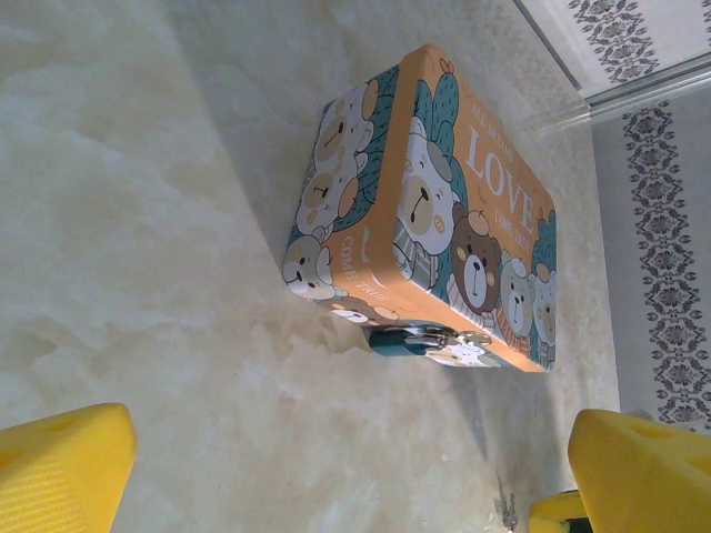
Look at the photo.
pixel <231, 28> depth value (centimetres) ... 21.7
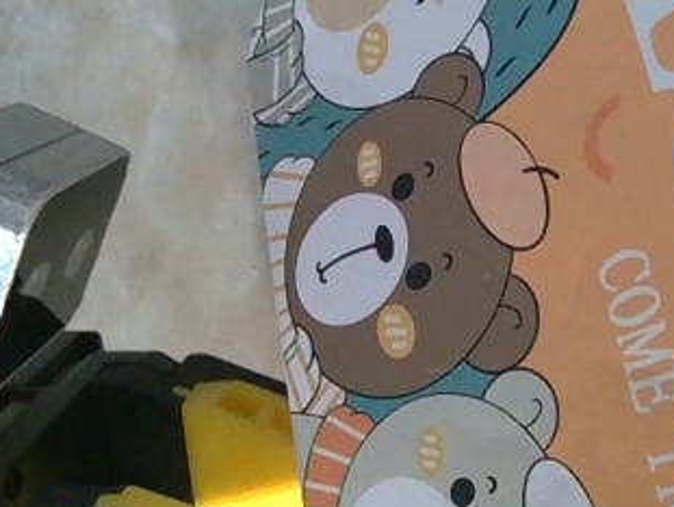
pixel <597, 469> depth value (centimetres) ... 10.6
